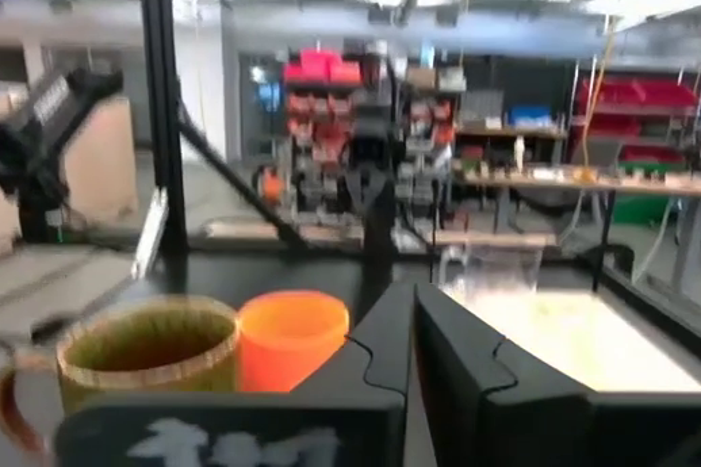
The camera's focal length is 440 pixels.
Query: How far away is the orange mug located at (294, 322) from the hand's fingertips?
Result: 28.7 centimeters
